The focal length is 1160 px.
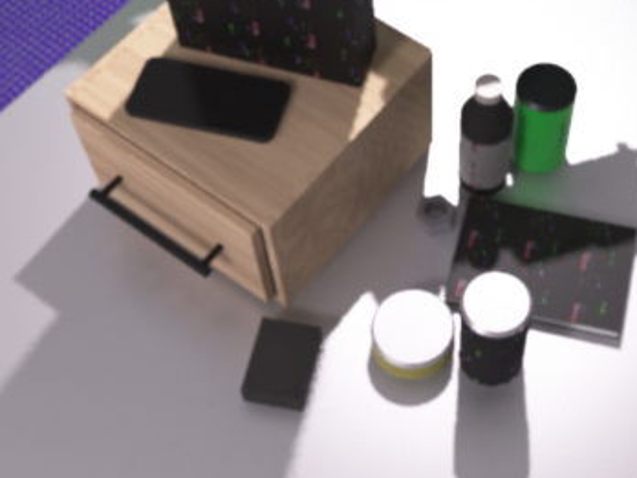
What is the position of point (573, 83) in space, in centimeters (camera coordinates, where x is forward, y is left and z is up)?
(116.7, -26.0, 15.9)

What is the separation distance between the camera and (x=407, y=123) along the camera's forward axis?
1199 millimetres

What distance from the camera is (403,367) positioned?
3.697ft

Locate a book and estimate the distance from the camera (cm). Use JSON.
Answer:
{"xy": [550, 260], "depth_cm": 118.9}

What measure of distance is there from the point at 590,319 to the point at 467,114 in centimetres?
24.0

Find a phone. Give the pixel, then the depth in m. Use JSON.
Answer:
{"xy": [209, 99], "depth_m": 1.135}

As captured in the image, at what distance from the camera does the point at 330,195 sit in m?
1.138

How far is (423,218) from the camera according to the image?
1.220 meters

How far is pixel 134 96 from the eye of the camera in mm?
1144

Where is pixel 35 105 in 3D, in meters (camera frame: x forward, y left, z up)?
(1.359, 0.318, 0.152)

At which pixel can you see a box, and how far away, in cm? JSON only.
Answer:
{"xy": [282, 363], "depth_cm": 114.4}

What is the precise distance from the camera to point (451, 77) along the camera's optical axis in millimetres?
1334

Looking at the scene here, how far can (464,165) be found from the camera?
122.0 cm

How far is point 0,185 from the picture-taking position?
130.8cm
